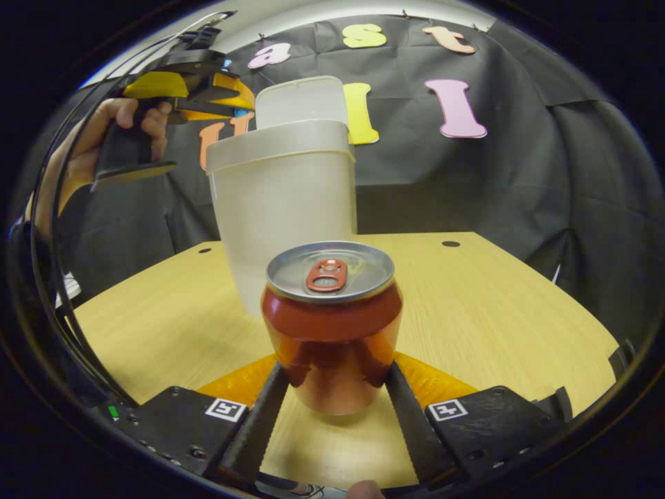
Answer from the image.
est. distance the wooden table at x=483, y=305 to the red pop can at x=331, y=325: 12.7 inches
est. distance pixel x=253, y=359 to the bin at x=281, y=200: 9.0 inches
est. distance pixel x=412, y=163 to pixel x=490, y=335: 24.4 inches
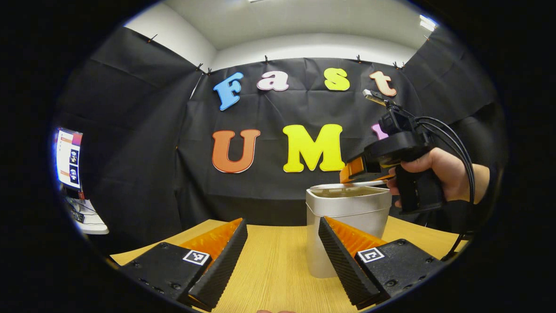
est. distance pixel x=361, y=103 to the desktop at x=276, y=267: 41.0 inches
est. distance pixel x=313, y=202 to the garbage bin at x=348, y=220: 3.3 inches
est. distance pixel x=371, y=255 to pixel x=322, y=90: 39.2 inches
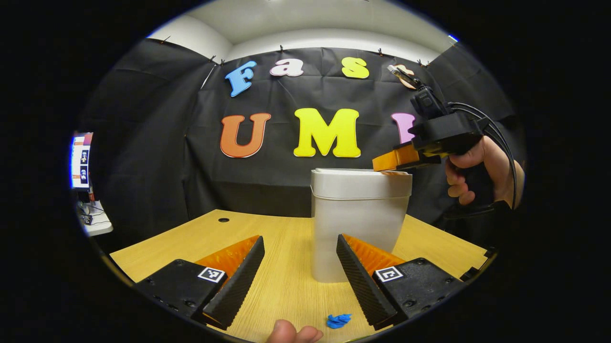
est. distance the wooden table at x=191, y=243 to the white desktop bin at x=355, y=224: 19.8 inches
est. distance pixel x=378, y=174 to pixel x=359, y=209: 2.8 inches
est. distance pixel x=194, y=146 to pixel x=202, y=136: 3.2 inches
